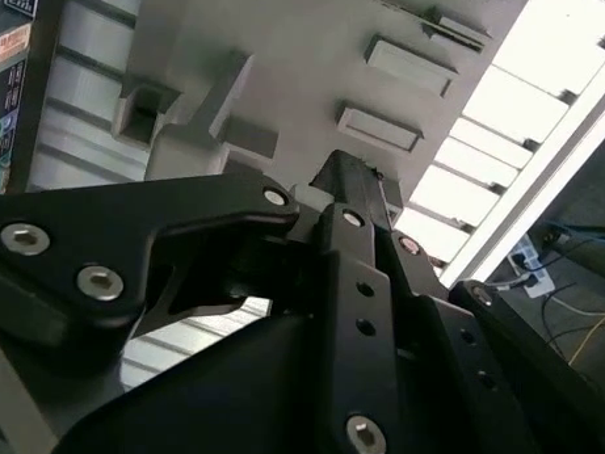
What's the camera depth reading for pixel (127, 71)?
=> 34.3 centimetres
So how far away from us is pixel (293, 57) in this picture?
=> 32.9 centimetres
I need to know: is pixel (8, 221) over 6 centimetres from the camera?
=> yes
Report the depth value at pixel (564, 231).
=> 131.5 centimetres
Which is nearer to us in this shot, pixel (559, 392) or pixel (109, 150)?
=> pixel (559, 392)
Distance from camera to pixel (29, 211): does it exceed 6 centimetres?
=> yes
